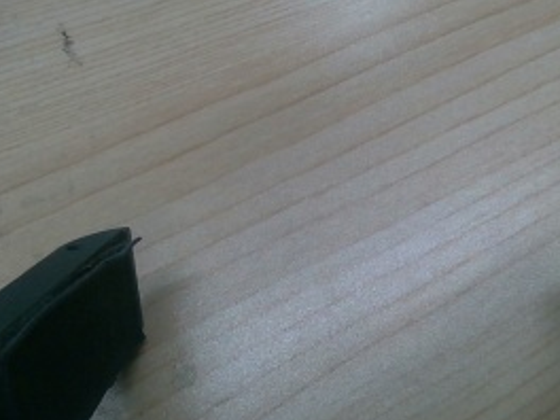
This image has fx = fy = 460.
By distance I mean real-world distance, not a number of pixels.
What distance is there between the spot at pixel (x=505, y=278) and the spot at pixel (x=448, y=1)? Reply in plain English.

They're about 8.9 cm apart.

How far off is the spot at pixel (x=486, y=64) from the spot at pixel (x=533, y=94)? Reply in plain English.

~1.5 cm

Could you work out the distance between the spot at pixel (x=225, y=158) and the spot at pixel (x=304, y=215)? Reply in plain English.

They're about 2.6 cm apart.

Give me the depth of the spot at pixel (x=533, y=94). Reply in plain English.

That's 12.0 cm.

